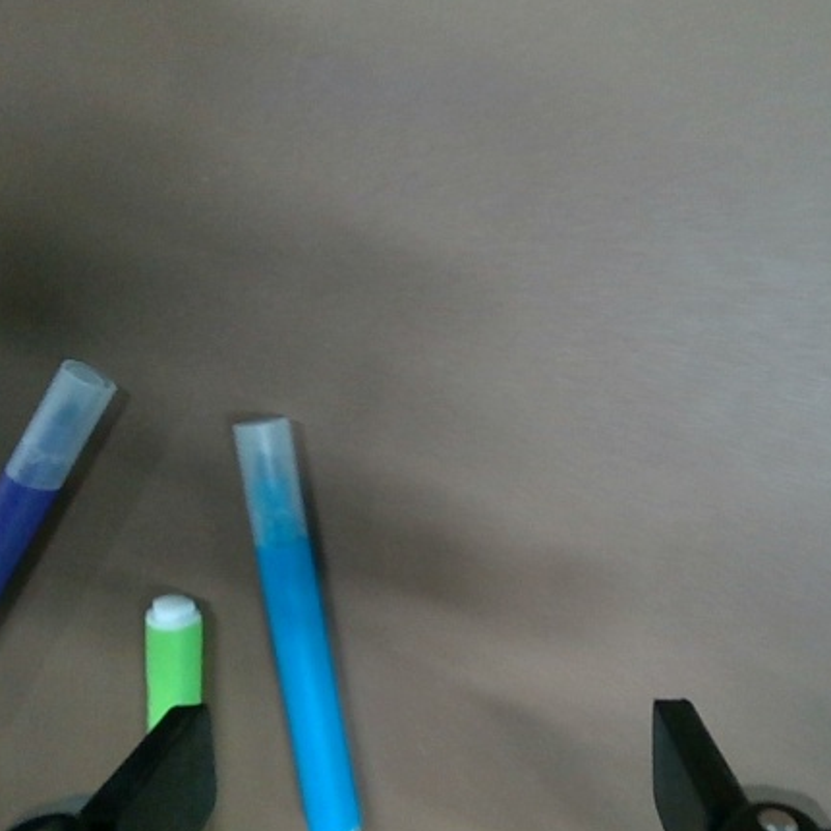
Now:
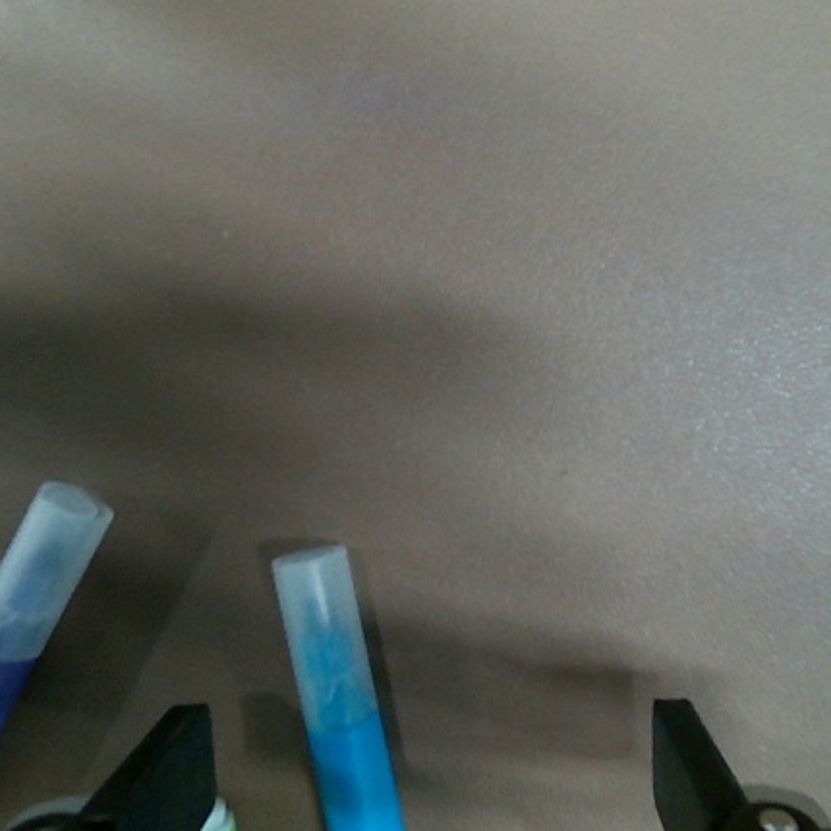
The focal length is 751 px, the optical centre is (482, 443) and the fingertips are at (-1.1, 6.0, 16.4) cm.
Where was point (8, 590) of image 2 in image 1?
[39, 437]
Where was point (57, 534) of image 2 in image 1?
[74, 398]
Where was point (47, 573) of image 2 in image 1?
[66, 426]
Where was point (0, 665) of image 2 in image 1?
[32, 491]
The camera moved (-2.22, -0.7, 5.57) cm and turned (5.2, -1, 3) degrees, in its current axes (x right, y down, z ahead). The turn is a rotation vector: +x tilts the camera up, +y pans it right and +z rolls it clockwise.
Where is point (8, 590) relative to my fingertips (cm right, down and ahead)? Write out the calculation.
In image 1: (39, 437)
Lens distortion: small
Corrected for the turn = (39, 437) rotated by (-5.2, 1, -3) degrees = (57, 528)
Shift in y = 528 - 590 = -62 px
Pixels from centre = 528 - 443 = 85 px
Depth = (focal length × move down - pixels from centre × move ahead) / shift = (751 × (-0.7) - 85 × 5.57) / (-62) = (-525.7 - 473.45) / (-62) = -999.15 / (-62) = 16.1 cm
Right of the camera = (x - centre x) × depth / focal length = (8 - 482) × 16.1 / 751 = -10.2 cm
Down from the camera = (y - centre y) × depth / focal length = (590 - 443) × 16.1 / 751 = 3.2 cm
Offset = (right, down, depth) - fingertips = (-10.2, 3.2, 16.1) - (-1.1, 6.0, 16.4) = (-9.1, -2.8, -0.3) cm
Between the fingers? no
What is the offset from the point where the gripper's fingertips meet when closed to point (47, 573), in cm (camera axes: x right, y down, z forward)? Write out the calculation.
In image 1: (66, 426)
Lens distortion: small
Corrected for the turn = (66, 426) rotated by (-5.2, 1, -3) degrees = (83, 515)
Shift in y = 515 - 573 = -58 px
Pixels from centre = 515 - 443 = 72 px
Depth = (focal length × move down - pixels from centre × move ahead) / shift = (751 × (-0.7) - 72 × 5.57) / (-58) = (-525.7 - 401.04) / (-58) = -926.74 / (-58) = 16.0 cm
Right of the camera = (x - centre x) × depth / focal length = (47 - 482) × 16.0 / 751 = -9.3 cm
Down from the camera = (y - centre y) × depth / focal length = (573 - 443) × 16.0 / 751 = 2.8 cm
Offset = (right, down, depth) - fingertips = (-9.3, 2.8, 16.0) - (-1.1, 6.0, 16.4) = (-8.2, -3.2, -0.4) cm
Between the fingers? no
